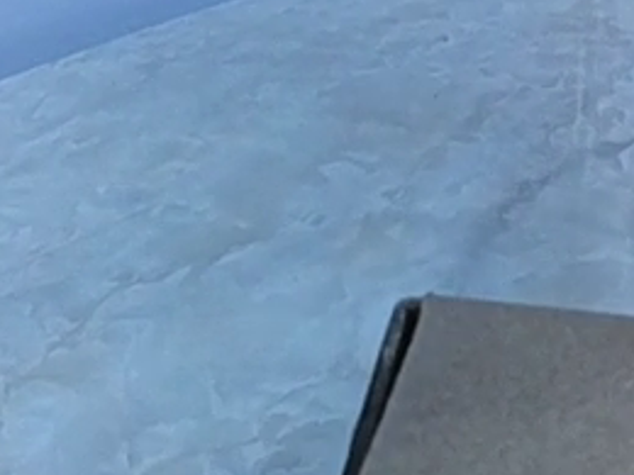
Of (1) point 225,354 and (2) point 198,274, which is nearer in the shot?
(1) point 225,354

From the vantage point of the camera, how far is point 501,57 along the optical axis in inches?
14.92

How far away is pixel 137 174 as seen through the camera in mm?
314

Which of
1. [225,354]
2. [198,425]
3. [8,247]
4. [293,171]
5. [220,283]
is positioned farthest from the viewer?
[293,171]

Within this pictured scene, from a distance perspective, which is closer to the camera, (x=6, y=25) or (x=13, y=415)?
(x=13, y=415)

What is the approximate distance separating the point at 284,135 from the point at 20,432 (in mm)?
163

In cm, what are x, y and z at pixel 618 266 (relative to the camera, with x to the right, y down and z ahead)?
(8.8, 0.8, 24.1)

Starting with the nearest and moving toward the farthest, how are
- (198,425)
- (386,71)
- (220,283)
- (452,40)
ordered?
(198,425) < (220,283) < (386,71) < (452,40)

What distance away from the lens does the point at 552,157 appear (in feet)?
0.981

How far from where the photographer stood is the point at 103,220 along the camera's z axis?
0.947 feet

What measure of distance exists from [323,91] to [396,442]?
0.295 meters

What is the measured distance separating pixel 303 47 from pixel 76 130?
0.117m

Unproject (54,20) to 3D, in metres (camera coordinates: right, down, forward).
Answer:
(-0.141, -0.117, 0.441)

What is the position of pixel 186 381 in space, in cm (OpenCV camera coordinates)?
(-3.4, 3.7, 21.8)

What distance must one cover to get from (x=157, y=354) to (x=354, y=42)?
8.78 inches

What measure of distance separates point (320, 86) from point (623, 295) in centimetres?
17.8

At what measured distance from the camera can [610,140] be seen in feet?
1.005

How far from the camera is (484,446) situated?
7.4 centimetres

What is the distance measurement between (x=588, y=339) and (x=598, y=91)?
285mm

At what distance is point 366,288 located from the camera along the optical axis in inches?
9.60

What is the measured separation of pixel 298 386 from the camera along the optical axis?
213mm

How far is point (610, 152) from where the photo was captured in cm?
29.8

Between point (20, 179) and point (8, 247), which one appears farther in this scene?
point (20, 179)
